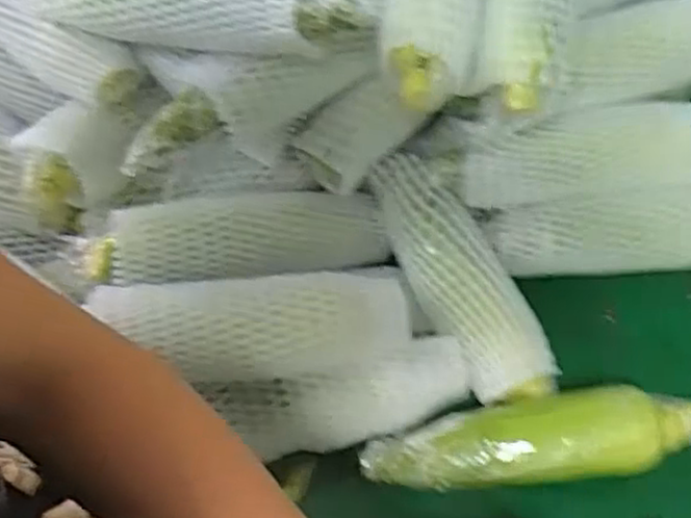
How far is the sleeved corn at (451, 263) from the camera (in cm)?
56.2
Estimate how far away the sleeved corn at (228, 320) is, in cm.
50.1
